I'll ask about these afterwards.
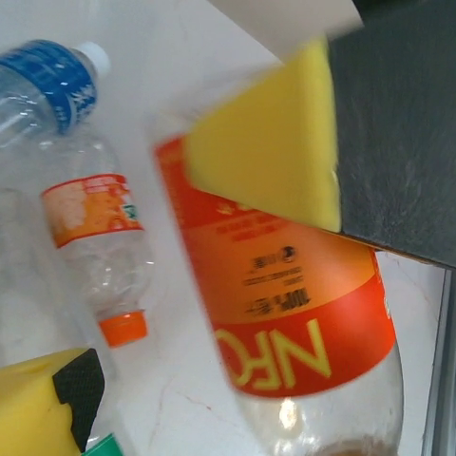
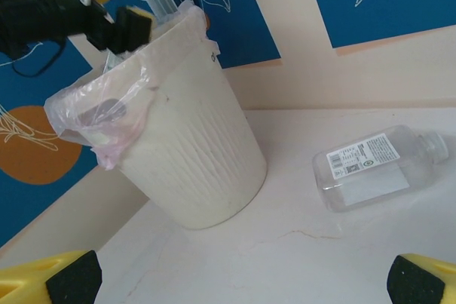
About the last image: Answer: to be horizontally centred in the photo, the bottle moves left.
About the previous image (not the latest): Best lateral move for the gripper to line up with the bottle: left.
